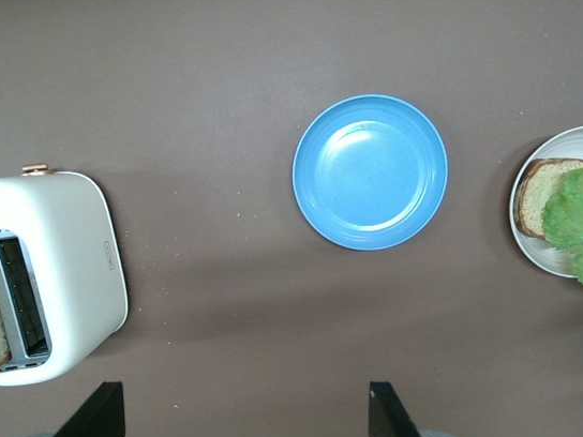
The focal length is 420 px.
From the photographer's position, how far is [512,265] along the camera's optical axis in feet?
1.904

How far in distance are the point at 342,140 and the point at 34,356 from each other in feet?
1.437

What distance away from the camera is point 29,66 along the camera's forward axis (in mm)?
536

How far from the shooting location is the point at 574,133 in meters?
0.546

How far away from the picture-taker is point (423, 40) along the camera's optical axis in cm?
54.2

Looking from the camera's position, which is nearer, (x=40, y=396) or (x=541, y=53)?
(x=541, y=53)

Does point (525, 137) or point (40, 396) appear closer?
point (525, 137)

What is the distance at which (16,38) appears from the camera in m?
0.532

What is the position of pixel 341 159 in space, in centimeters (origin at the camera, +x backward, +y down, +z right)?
(-55.0, -7.8, 6.5)

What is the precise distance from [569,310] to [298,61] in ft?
1.663

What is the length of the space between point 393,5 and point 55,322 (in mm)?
544

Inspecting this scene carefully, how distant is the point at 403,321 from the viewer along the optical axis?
0.588 m

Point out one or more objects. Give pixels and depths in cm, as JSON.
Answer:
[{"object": "toaster", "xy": [68, 283], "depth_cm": 42.5}]

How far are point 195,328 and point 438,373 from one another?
356 mm

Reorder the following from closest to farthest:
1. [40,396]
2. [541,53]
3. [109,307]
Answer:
[109,307] → [541,53] → [40,396]

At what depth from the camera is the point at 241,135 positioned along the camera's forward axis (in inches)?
21.75

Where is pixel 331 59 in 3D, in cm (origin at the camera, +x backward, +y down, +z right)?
(-54.2, -20.5, 5.1)

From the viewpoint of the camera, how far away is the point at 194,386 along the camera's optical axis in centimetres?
59.6
